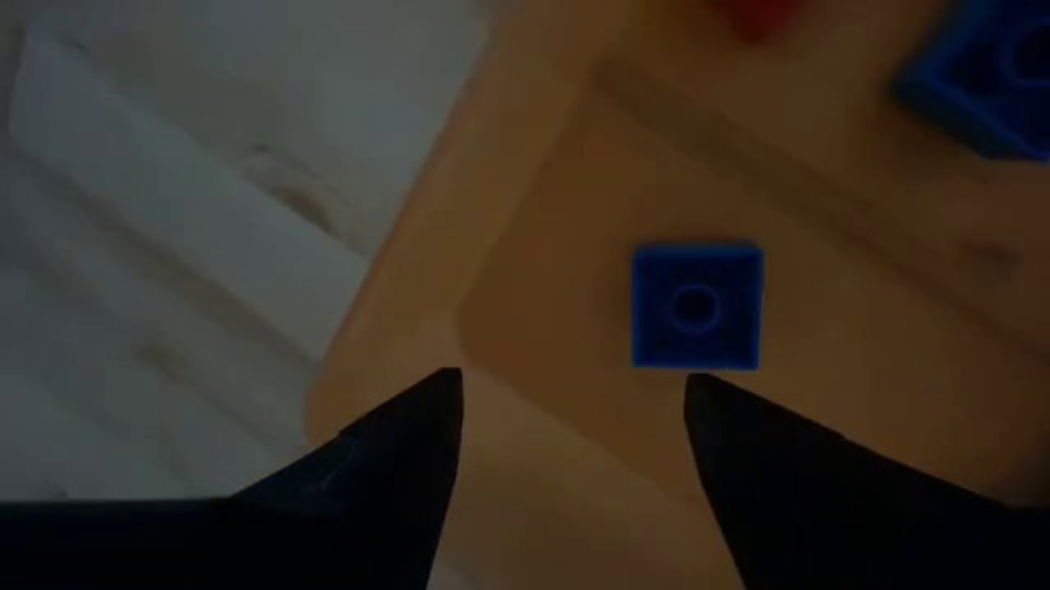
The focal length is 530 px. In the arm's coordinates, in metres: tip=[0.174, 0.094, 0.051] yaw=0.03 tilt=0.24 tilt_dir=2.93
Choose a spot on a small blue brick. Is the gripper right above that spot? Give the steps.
Small blue brick: at (694, 281)
Where the gripper would land: (609, 302)
Error right in the image ≈ 0.023 m
Error up in the image ≈ 0.013 m
Image right, in the arm's axes = (cos(yaw), sin(yaw)) = (cos(0.03), sin(0.03)) = (1.000, 0.030)
Image up, in the arm's axes = (-sin(yaw), cos(yaw)) = (-0.030, 1.000)
Move = error right × image right + error up × image up = 0.023 × (1.000, 0.030) + 0.013 × (-0.030, 1.000) = (0.023, 0.014) m
New position = tip + move = (0.174, 0.094) + (0.023, 0.014) = (0.197, 0.108) m
Length of the move = √(0.023² + 0.014²) = 0.027 m
Lined up (within 0.02 m)? 0.027 ≥ 0.02, so no
